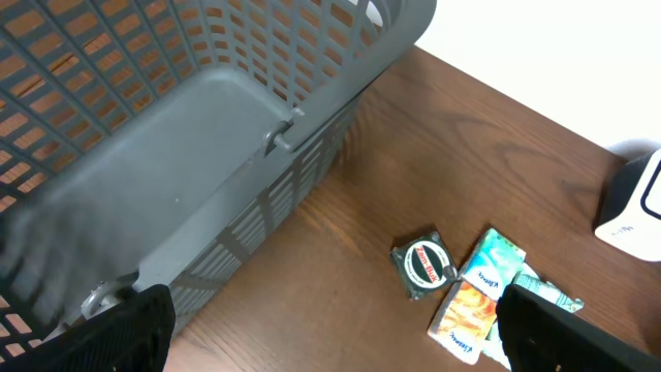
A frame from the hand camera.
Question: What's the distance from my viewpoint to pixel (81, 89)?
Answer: 33.6cm

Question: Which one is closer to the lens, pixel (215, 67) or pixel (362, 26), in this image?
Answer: pixel (362, 26)

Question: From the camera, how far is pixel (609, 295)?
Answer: 42.8cm

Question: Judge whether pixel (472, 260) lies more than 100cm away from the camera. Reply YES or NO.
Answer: NO

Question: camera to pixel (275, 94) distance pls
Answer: 45.6cm

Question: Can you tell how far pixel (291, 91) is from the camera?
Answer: 42.7cm

